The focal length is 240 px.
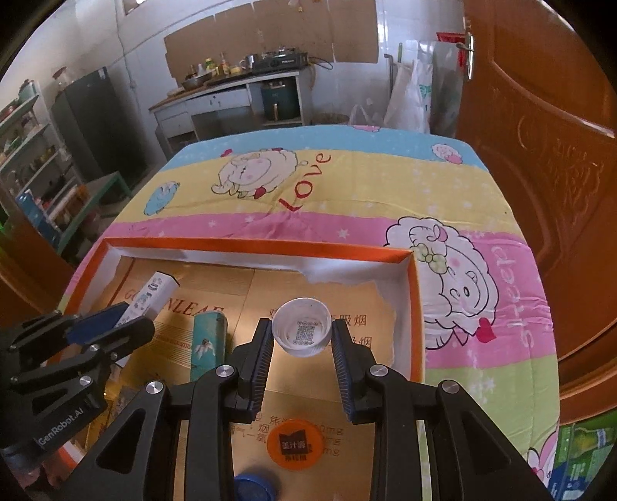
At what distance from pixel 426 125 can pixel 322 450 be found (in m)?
1.375

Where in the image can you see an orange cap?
(295, 443)

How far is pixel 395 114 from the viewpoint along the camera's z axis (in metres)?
1.054

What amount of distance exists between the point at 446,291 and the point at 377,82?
188.1cm

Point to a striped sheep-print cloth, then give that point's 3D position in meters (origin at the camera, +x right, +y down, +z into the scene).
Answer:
[346,185], at (0.045, -0.082, 0.237)

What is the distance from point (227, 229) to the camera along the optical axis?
21.7 cm

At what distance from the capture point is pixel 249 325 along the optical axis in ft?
0.496

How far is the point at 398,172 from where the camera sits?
24.6 cm

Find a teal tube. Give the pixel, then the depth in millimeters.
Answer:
(208, 343), 131 millimeters

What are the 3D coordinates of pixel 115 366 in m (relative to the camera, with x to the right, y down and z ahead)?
(-0.155, 0.084, 0.135)

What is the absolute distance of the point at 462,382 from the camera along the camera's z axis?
11.2 cm

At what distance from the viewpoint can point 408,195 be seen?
220 mm

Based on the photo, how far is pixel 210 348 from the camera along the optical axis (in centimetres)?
12.9

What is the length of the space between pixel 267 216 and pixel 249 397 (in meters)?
0.176

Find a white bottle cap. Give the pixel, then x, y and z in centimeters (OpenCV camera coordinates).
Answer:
(301,330), at (-0.1, 3.5, 12.4)

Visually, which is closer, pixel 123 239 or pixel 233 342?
pixel 233 342

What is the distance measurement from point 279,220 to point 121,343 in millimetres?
164

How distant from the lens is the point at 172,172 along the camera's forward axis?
33.2cm

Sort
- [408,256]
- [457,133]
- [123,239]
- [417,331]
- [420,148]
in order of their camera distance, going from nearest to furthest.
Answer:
[417,331] → [408,256] → [123,239] → [420,148] → [457,133]

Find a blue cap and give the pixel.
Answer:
(252,487)

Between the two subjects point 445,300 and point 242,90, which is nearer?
point 445,300

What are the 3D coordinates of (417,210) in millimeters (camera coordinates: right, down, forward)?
(109, -51, 206)
